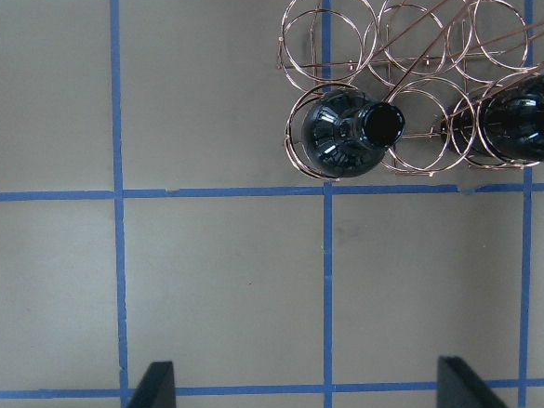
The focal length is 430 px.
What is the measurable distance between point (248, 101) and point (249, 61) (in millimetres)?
45

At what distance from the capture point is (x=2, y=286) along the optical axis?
0.505 m

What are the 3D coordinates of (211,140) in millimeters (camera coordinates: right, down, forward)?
(-70, -73, 499)

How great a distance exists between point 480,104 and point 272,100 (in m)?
0.219

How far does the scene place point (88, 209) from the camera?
0.502m

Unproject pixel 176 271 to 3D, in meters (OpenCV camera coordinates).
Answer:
(-0.113, 0.080, 0.507)

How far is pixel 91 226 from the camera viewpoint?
50.3 centimetres

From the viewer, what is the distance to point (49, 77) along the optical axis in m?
0.492

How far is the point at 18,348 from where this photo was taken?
1.672 feet

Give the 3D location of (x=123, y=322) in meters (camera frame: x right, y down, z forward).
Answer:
(-0.176, 0.141, 0.509)

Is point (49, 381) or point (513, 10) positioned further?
point (49, 381)

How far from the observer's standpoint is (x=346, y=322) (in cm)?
51.2

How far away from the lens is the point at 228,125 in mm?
498

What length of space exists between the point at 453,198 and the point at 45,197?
47.7cm

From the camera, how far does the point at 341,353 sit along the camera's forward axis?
0.514m

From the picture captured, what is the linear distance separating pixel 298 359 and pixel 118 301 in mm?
225

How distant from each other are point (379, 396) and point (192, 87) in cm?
42.9

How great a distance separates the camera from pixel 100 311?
50.8 cm

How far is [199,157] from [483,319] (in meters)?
0.390
